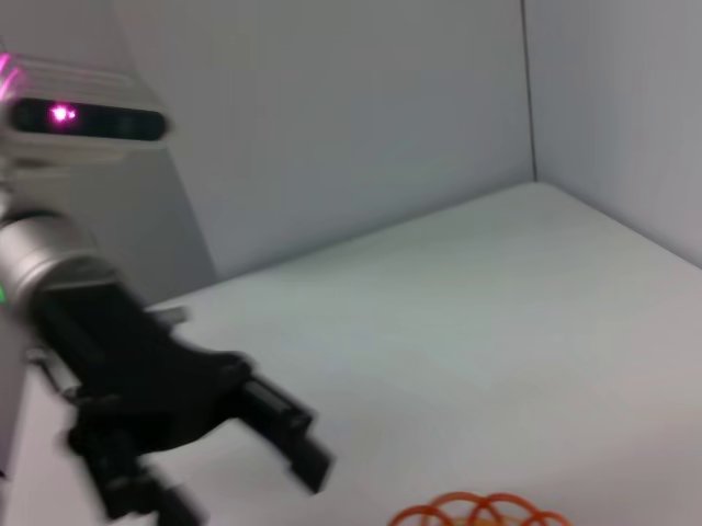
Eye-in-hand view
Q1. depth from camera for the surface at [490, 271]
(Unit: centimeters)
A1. 67.8 centimeters

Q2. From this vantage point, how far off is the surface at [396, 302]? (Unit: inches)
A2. 26.2 inches

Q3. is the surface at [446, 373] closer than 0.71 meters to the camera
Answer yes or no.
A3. yes

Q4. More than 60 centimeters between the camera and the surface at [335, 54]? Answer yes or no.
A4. yes

